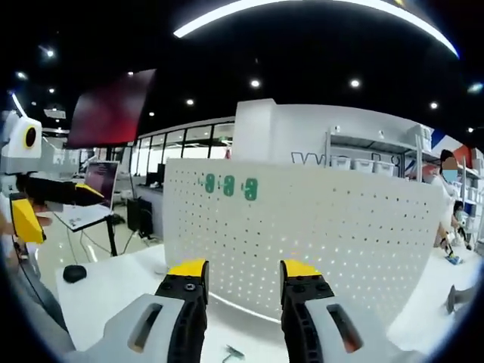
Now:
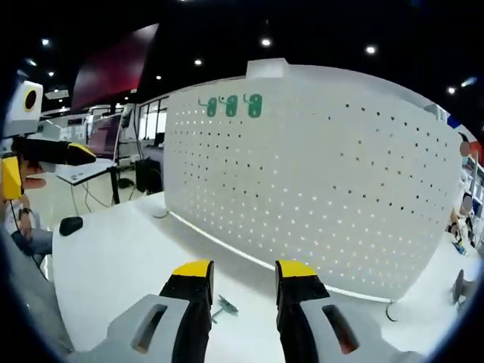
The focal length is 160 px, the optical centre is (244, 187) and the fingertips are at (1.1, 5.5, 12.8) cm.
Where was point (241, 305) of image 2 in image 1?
[247, 352]
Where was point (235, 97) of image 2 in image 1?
[232, 178]
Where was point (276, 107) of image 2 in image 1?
[270, 192]
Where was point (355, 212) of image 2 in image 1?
[345, 252]
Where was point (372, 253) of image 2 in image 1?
[364, 283]
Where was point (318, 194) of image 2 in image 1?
[311, 242]
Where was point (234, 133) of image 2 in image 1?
[231, 208]
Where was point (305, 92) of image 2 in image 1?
[297, 178]
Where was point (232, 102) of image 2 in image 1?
[229, 182]
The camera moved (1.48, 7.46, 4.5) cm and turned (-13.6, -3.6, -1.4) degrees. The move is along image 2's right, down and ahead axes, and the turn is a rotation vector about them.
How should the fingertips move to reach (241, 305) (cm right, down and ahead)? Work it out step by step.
Same point in image 1: (247, 352)
Lens distortion: too large to triangulate
Depth: about 21.5 cm
Right of the camera: about -0.5 cm
Down from the camera: about 19.8 cm
From the fingertips = (right, down, depth) - fingertips = (-0.5, 19.8, 21.5) - (1.1, 5.5, 12.8) = (-1.6, 14.3, 8.7) cm
If I closed now, would that point be between the fingertips? no
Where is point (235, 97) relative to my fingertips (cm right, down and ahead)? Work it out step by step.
Same point in image 1: (232, 178)
Lens distortion: too large to triangulate
Depth: about 27.1 cm
Right of the camera: about -1.7 cm
Down from the camera: about -17.0 cm
From the fingertips = (right, down, depth) - fingertips = (-1.7, -17.0, 27.1) - (1.1, 5.5, 12.8) = (-2.8, -22.5, 14.3) cm
If I closed now, would that point be between the fingertips? no
